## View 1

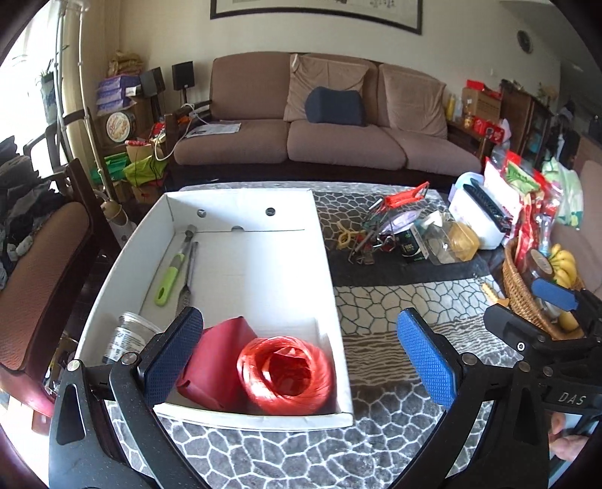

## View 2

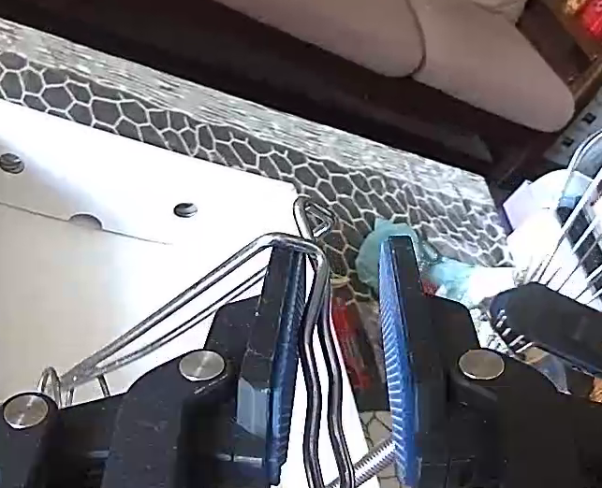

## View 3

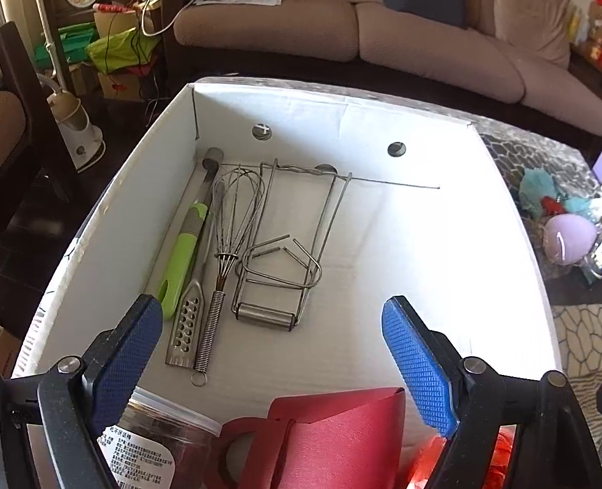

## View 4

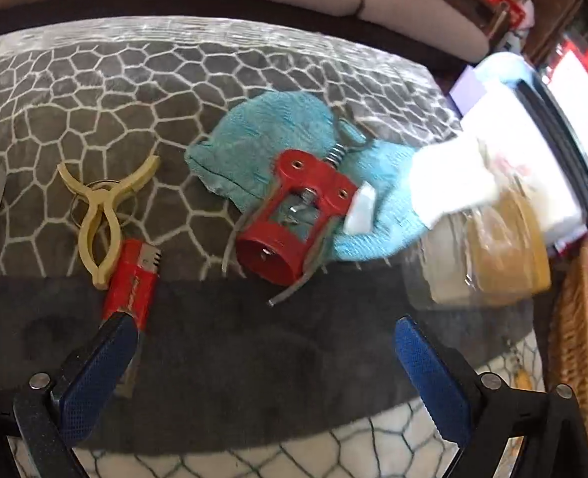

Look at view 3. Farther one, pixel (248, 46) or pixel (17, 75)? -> pixel (248, 46)
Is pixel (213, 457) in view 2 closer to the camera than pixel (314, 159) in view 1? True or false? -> True
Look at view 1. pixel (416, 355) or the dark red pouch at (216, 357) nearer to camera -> pixel (416, 355)
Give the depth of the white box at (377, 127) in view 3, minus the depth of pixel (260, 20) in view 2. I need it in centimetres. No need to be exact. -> -78
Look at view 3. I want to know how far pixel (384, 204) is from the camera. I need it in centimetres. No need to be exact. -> 35
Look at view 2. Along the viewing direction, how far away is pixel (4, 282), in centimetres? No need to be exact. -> 39
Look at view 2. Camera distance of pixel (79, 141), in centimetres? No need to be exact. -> 39
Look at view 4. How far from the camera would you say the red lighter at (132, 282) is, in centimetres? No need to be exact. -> 14
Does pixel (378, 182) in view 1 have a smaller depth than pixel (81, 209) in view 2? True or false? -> False
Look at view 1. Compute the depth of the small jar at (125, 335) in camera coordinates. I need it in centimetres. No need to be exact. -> 21
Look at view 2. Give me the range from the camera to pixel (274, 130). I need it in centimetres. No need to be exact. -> 70
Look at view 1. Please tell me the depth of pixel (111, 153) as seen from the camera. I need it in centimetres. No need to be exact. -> 121
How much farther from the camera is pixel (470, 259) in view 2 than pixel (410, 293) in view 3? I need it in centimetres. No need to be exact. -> 47
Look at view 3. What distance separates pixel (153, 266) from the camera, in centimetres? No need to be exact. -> 27
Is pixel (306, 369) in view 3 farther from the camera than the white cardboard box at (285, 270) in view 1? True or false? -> False
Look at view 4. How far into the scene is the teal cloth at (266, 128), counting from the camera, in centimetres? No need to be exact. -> 20
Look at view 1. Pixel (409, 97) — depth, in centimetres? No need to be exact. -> 127
